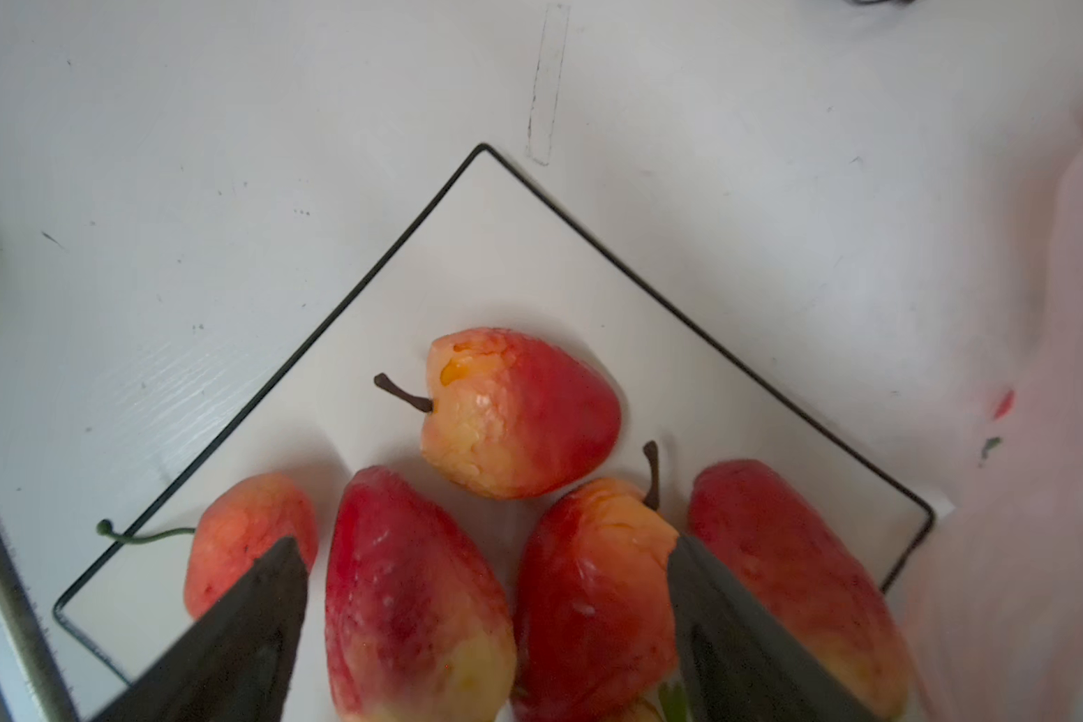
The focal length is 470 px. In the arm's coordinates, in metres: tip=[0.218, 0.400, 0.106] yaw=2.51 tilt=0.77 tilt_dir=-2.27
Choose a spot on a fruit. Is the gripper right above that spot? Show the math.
Fruit: at (418, 630)
Where the gripper would land: (465, 509)
Error right in the image ≈ -0.014 m
Error up in the image ≈ -0.019 m
Image right, in the arm's axes = (cos(yaw), sin(yaw)) = (cos(2.51), sin(2.51)) = (-0.807, 0.590)
Image up, in the arm's axes = (-sin(yaw), cos(yaw)) = (-0.590, -0.807)
Move = error right × image right + error up × image up = -0.014 × (-0.807, 0.590) + (-0.019) × (-0.590, -0.807) = (0.023, 0.007) m
Target = tip + move = (0.218, 0.400) + (0.023, 0.007) = (0.241, 0.407) m
Distance to move = √(0.023² + 0.007²) = 0.024 m
Lined up (within 0.02 m)? 0.024 ≥ 0.02, so no
